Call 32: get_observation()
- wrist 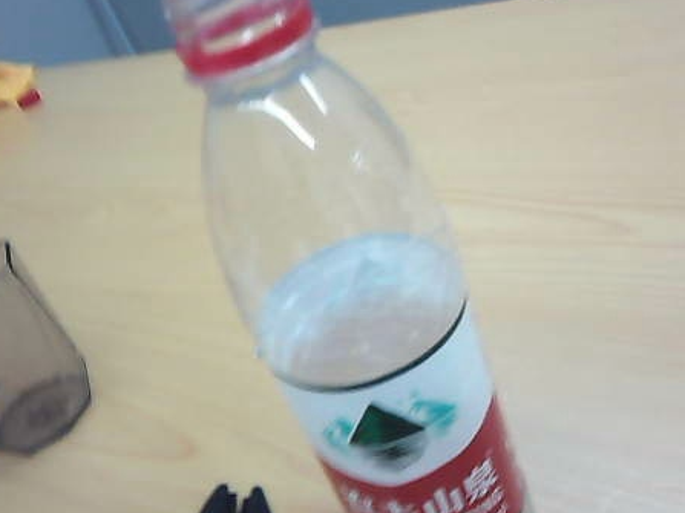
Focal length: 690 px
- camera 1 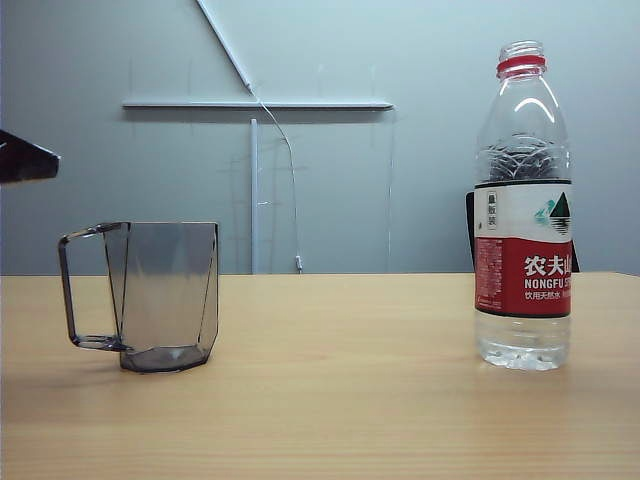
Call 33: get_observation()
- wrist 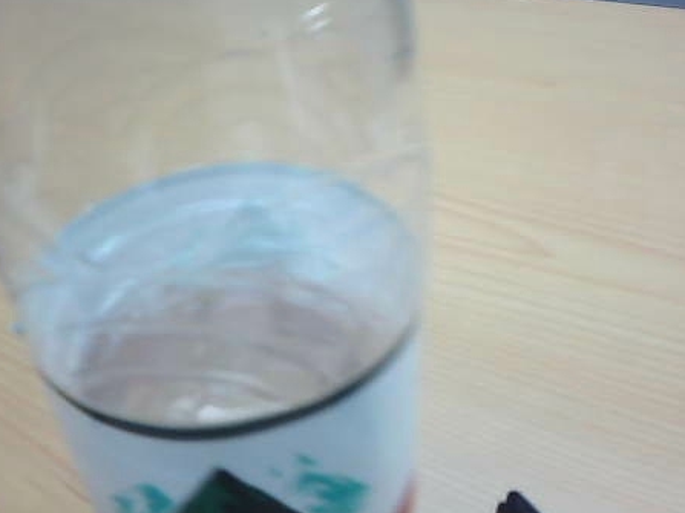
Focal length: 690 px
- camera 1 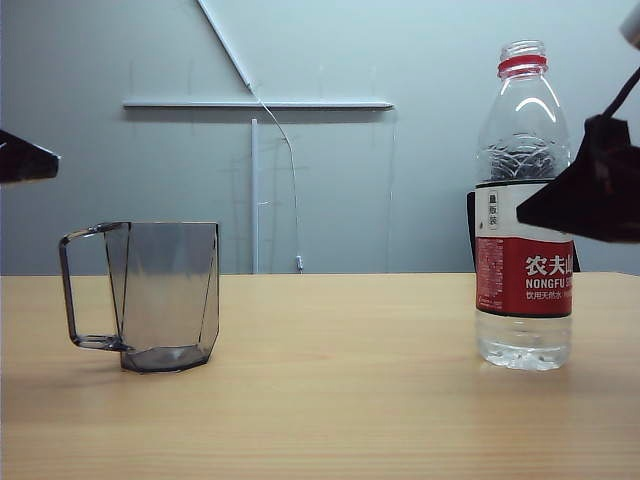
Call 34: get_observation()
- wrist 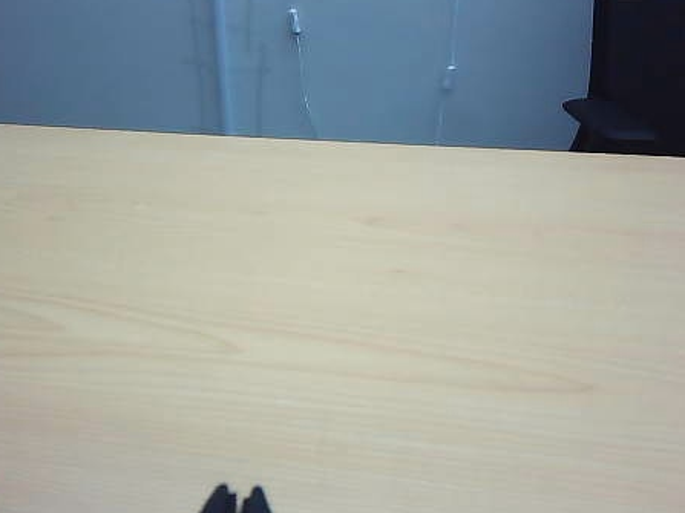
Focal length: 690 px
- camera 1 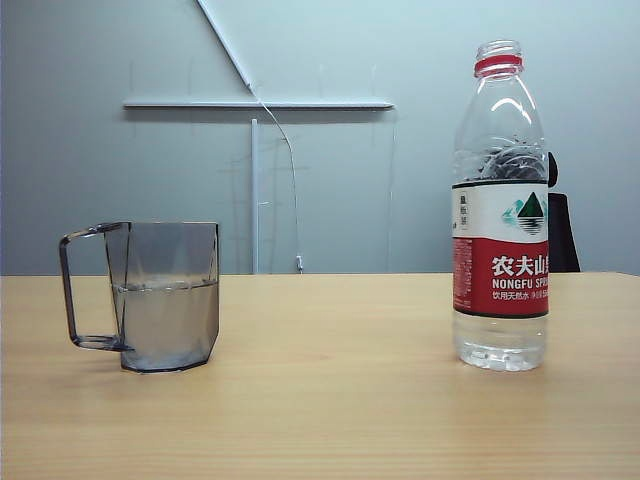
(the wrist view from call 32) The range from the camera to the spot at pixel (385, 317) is 16.9 cm.
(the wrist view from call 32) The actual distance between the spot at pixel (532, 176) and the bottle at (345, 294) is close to 31.4 cm.
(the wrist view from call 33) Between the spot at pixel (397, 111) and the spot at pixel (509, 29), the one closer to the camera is the spot at pixel (397, 111).
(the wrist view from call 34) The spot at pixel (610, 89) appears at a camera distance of 138.7 cm.
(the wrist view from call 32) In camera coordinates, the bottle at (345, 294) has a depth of 16.8 cm.
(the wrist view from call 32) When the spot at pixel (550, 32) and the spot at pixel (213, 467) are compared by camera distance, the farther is the spot at pixel (550, 32).
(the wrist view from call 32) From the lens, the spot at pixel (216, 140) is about 16.1 cm away.
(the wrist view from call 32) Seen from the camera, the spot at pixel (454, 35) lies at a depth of 68.6 cm.
